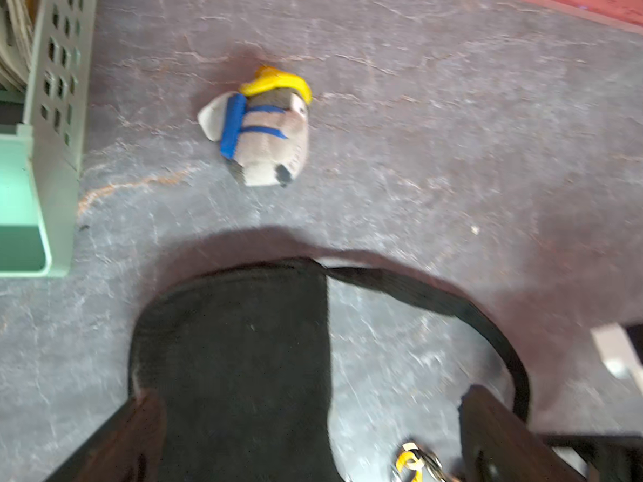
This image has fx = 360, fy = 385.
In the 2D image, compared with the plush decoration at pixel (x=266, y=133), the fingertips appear lower.
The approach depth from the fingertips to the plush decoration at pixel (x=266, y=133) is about 19.1 centimeters.
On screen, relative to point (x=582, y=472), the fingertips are higher.
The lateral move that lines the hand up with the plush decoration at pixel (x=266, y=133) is 3.1 centimeters to the left.
